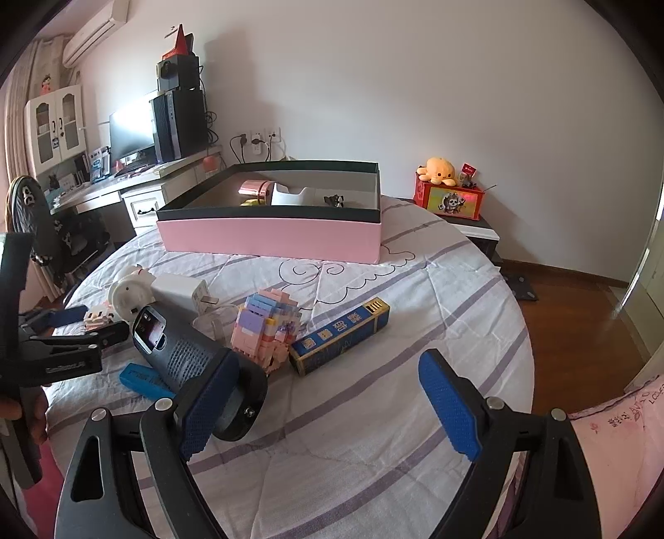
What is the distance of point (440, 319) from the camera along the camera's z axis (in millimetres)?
193

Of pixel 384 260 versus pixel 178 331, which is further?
pixel 384 260

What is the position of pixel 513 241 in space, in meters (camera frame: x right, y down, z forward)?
(1.214, -0.274, 1.333)

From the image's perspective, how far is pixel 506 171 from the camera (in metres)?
1.09

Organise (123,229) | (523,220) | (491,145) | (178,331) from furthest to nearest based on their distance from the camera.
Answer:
(123,229) > (523,220) > (491,145) > (178,331)

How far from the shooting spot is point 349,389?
0.15m

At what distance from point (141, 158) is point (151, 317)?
172.1 cm

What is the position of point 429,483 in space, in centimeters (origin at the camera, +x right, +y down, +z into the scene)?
(5.4, 10.4, 9.6)

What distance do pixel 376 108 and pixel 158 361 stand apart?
1.34 metres

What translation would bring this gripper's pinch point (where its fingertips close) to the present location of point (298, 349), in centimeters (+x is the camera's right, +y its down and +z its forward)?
(-1.9, 0.5, 2.8)

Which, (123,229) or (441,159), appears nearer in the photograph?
(441,159)

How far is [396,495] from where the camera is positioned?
0.303 ft

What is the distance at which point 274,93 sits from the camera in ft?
3.41

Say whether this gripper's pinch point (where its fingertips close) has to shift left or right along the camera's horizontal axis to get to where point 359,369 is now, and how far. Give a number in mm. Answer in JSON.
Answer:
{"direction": "right", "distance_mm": 20}

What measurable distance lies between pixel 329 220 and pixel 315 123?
1.17 metres

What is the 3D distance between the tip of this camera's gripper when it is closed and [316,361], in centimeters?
3.6

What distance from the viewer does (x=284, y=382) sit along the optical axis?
0.16 meters

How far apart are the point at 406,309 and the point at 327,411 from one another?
0.11 meters

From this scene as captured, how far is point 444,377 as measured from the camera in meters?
0.09

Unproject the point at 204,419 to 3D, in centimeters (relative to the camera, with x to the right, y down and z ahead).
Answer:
(-4.3, 4.7, 7.3)

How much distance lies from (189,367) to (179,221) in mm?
215

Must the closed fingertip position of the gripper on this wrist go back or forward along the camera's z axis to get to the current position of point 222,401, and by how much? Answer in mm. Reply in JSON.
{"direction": "back", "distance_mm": 41}

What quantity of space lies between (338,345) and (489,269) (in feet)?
0.66

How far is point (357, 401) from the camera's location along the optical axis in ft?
0.47

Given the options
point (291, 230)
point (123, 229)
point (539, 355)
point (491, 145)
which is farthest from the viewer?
point (123, 229)

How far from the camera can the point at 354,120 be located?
1092 mm

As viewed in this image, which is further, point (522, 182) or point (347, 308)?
point (522, 182)
